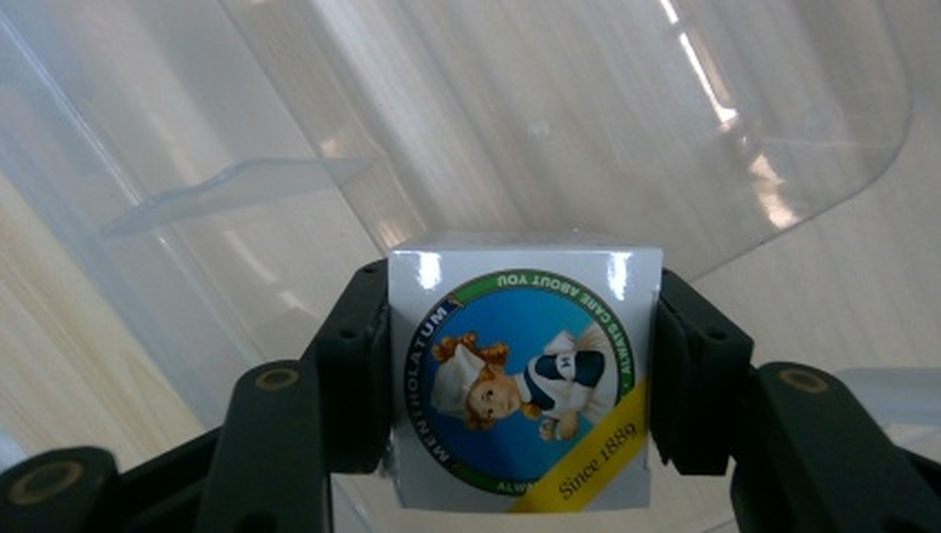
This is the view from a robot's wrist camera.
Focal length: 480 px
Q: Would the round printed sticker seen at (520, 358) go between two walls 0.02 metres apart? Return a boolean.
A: False
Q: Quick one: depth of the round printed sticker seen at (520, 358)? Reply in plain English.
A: About 0.082 metres from the camera.
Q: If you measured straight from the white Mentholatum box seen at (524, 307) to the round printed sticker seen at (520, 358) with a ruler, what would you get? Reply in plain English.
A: Close to 0.009 metres.
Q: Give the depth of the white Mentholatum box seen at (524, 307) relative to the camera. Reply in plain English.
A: Roughly 0.081 metres.
